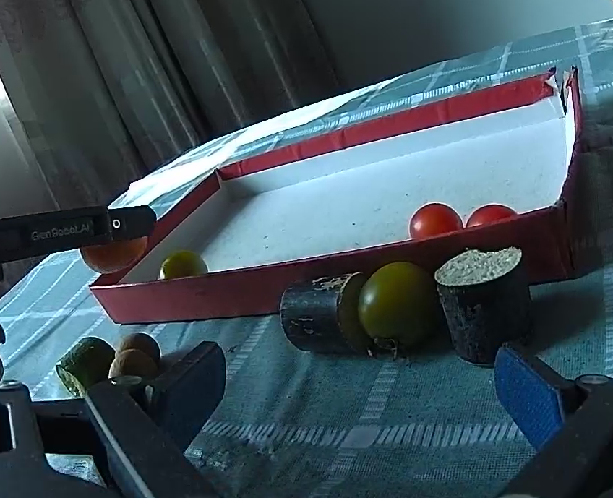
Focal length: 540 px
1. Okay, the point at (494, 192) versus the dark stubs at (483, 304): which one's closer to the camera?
The dark stubs at (483, 304) sits closer.
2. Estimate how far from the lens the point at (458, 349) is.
The camera is 199 mm from the point at (458, 349).
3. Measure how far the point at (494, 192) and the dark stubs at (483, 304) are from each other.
Approximately 136 mm.
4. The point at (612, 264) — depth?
Maybe 200 mm.
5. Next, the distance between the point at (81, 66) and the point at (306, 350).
approx 998 mm
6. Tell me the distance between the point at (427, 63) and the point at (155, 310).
Somewhere around 1133 mm.
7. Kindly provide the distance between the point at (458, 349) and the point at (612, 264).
~76 mm
